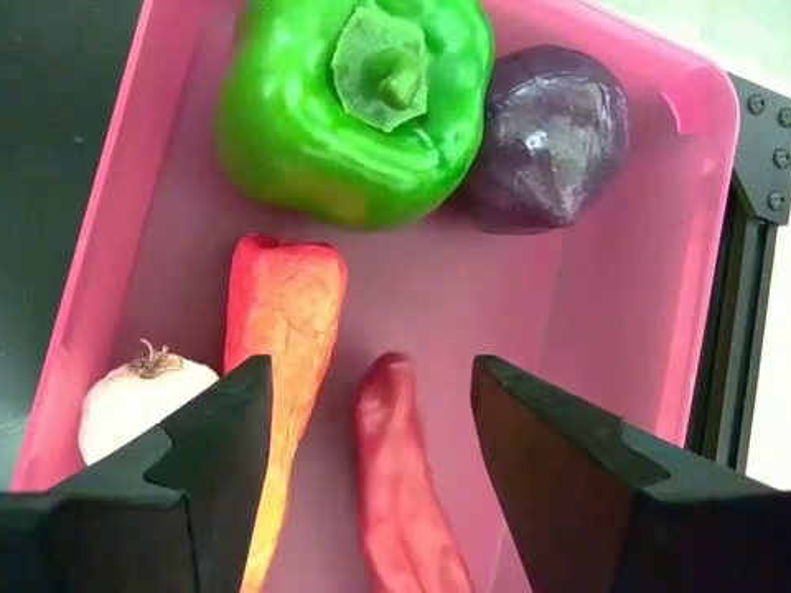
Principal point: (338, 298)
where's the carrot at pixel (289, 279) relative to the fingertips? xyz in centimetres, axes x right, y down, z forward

(-2.5, -2.3, 5.6)

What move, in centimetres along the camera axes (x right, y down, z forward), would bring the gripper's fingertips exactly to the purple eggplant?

(5.8, -6.2, 5.9)

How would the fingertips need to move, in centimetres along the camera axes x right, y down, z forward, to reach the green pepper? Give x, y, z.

(-0.7, -6.4, 2.4)

